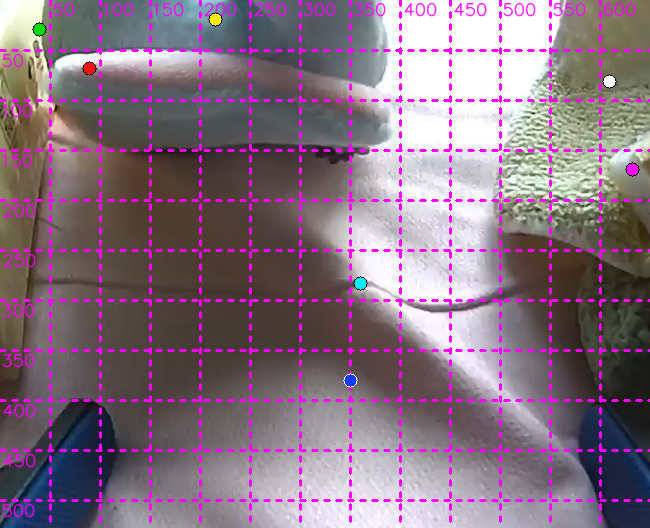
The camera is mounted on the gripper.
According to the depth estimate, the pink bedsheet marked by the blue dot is 11.3 centimeters from the camera.
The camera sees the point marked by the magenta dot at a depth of 9.0 centimeters.
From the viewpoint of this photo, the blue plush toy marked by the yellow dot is 12.3 centimeters away.
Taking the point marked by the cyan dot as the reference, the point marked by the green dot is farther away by 3.2 centimeters.
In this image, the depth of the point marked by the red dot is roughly 9.4 centimeters.
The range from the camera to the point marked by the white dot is 13.1 centimeters.
